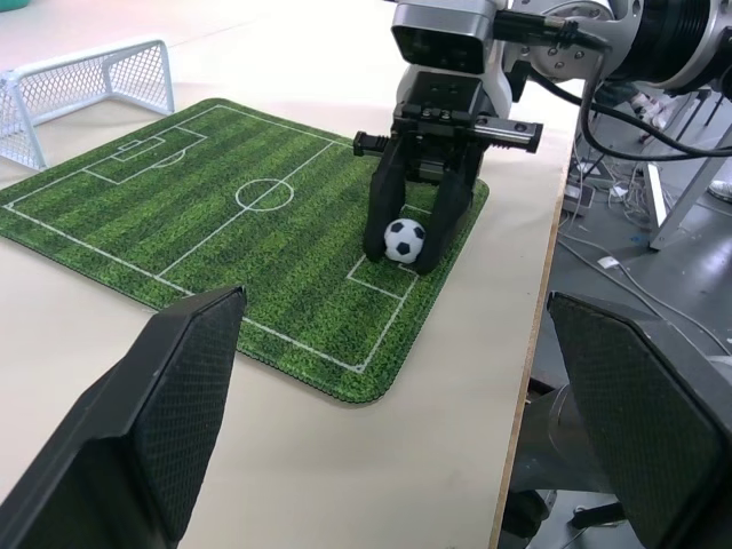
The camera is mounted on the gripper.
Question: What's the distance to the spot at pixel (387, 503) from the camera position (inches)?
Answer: 5.7 inches.

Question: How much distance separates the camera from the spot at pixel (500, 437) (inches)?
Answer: 6.5 inches.

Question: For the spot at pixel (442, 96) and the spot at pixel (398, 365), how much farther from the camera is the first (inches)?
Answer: 2.4 inches.

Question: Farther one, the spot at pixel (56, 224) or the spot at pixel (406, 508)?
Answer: The spot at pixel (56, 224).

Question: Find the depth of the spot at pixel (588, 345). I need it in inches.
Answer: 3.4 inches.

